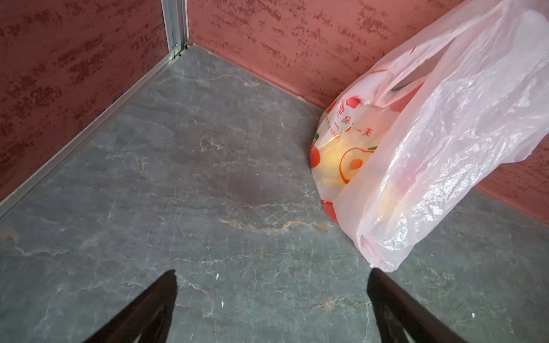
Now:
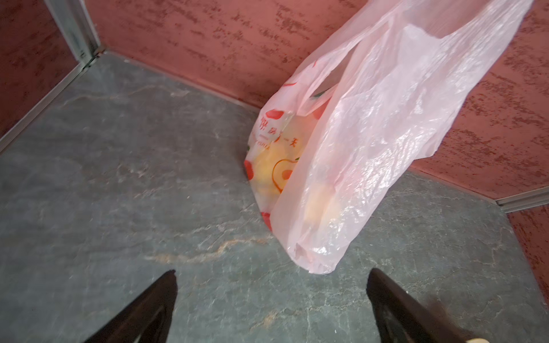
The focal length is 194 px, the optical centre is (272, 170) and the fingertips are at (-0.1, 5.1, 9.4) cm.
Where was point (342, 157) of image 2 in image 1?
[428, 146]
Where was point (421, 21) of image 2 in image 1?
[540, 9]
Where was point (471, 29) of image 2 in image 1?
out of view
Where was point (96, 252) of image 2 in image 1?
[182, 206]
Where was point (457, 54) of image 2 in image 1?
out of view
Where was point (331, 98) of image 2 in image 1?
[422, 86]
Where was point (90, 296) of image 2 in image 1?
[176, 243]
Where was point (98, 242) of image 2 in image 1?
[184, 198]
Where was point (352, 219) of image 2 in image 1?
[425, 216]
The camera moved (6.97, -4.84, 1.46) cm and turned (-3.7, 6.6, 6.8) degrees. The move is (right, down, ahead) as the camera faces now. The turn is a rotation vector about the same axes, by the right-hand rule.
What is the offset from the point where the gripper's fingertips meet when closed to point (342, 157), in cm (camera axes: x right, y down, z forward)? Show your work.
In image 1: (428, 146)
Lens distortion: small
With the camera's turn undone = (428, 146) rotated by (3.7, -6.6, -6.8) degrees = (392, 120)
Disparity in x = 392 − 342 = 50 px
Pixels from centre = 392 − 272 = 120 px
Depth = (focal length × move right − pixels from centre × move ahead) / disparity = (194 × 6.97 − 120 × 1.46) / 50 = (1352.18 − 175.2) / 50 = 1176.98 / 50 = 23.5 cm
Right of the camera = (x − centre x) × depth / focal length = (342 − 272) × 23.5 / 194 = 8.5 cm
Down from the camera = (y − centre y) × depth / focal length = (157 − 170) × 23.5 / 194 = -1.6 cm
From the fingertips = (right, down, depth) − fingertips = (8.5, -1.6, 23.5) − (-0.1, 5.1, 9.4) = (8.6, -6.7, 14.1) cm
Between the fingers? no
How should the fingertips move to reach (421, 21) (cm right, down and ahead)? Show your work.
In image 1: (540, 9)
Lens distortion: small
With the camera's turn undone = (540, 9) rotated by (3.7, -6.6, -6.8) degrees = (477, -17)
Disparity in x = 477 − 421 = 56 px
Pixels from centre = 477 − 272 = 205 px
Depth = (focal length × move right − pixels from centre × move ahead) / disparity = (194 × 6.97 − 205 × 1.46) / 56 = (1352.18 − 299.3) / 56 = 1052.88 / 56 = 18.8 cm
Right of the camera ≈ 14.5 cm
Down from the camera ≈ -13.6 cm
From the fingertips = (right, down, depth) − fingertips = (14.5, -13.6, 18.8) − (-0.1, 5.1, 9.4) = (14.6, -18.7, 9.4) cm
Between the fingers? no
